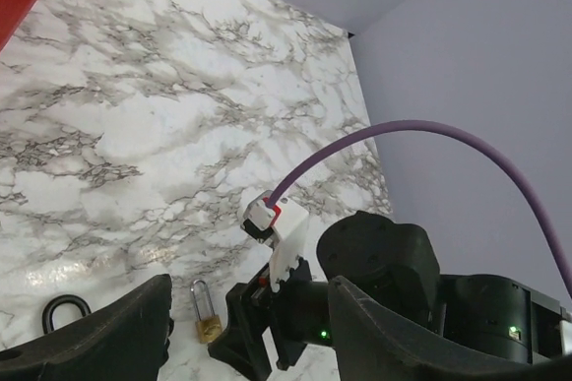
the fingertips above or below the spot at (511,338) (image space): above
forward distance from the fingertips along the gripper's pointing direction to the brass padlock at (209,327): 12.3cm
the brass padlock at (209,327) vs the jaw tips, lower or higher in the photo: lower
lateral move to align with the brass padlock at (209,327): 5.8cm left
